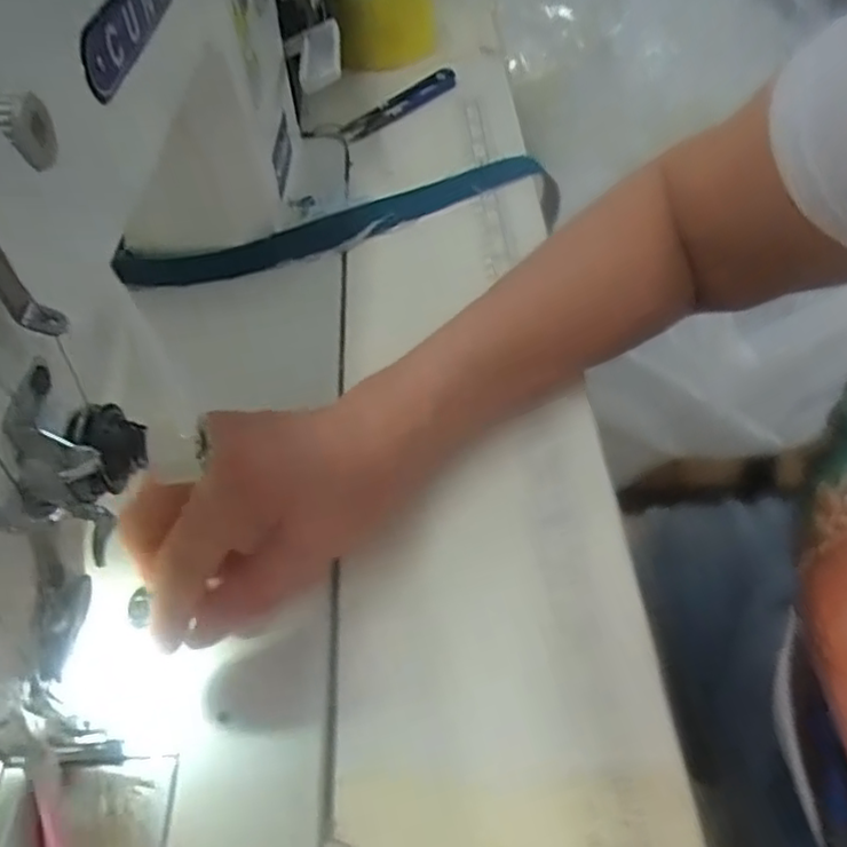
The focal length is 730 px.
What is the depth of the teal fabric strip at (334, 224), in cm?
45.1
